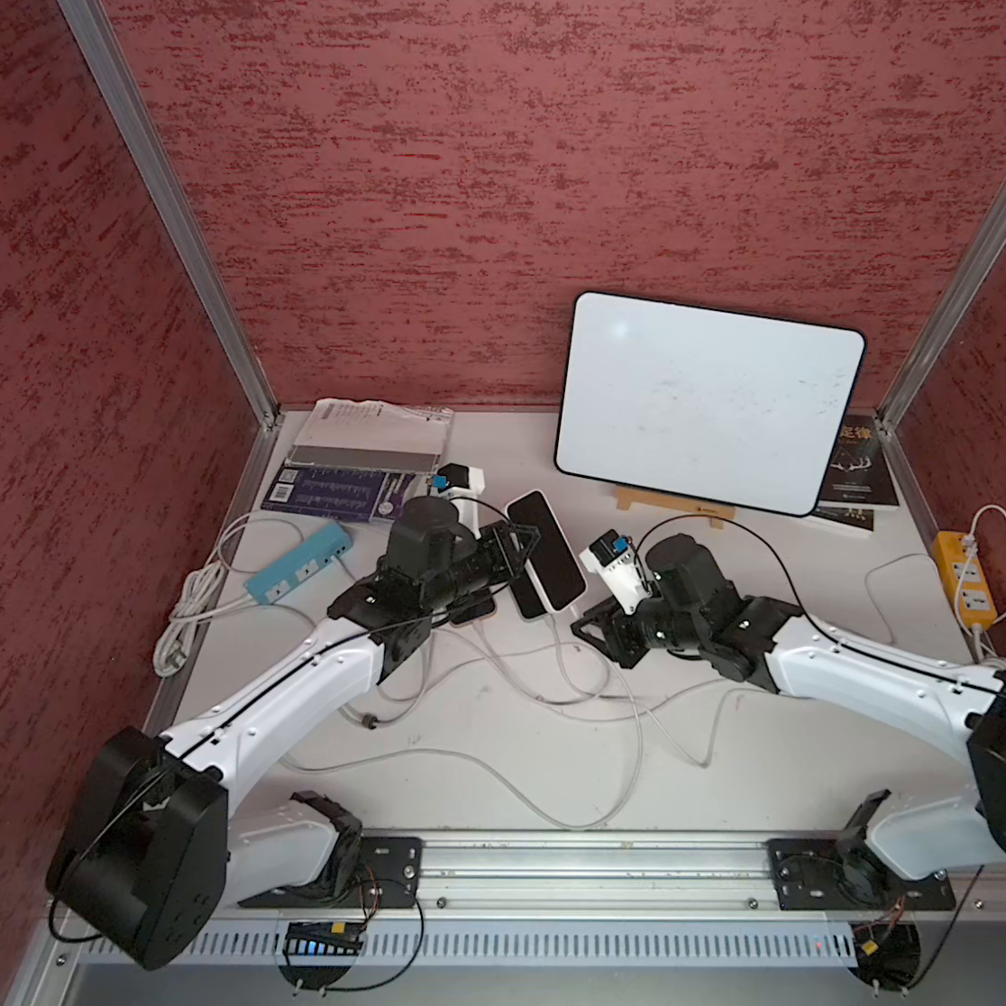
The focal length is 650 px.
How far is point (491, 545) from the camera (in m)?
0.725
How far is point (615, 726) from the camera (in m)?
0.867
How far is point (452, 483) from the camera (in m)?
0.746
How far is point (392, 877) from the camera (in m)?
0.745
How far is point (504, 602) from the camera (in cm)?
97.7
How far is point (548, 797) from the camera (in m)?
0.808
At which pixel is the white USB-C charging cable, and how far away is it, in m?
(633, 791), 0.799 m
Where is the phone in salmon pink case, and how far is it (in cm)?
(470, 609), 95.8 cm
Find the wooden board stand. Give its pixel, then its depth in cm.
(625, 498), 107.3 cm
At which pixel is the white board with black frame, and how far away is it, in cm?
(750, 411), 96.9 cm
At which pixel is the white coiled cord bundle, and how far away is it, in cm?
(167, 655), 91.8 cm
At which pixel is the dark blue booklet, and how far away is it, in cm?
(362, 493), 106.9 cm
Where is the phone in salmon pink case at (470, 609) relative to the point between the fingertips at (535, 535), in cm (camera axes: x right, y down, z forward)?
-9.7, 12.2, 13.8
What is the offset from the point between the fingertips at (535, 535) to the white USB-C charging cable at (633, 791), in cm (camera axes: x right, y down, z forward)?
12.1, 31.0, -2.2
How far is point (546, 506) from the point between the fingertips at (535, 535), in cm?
4.6
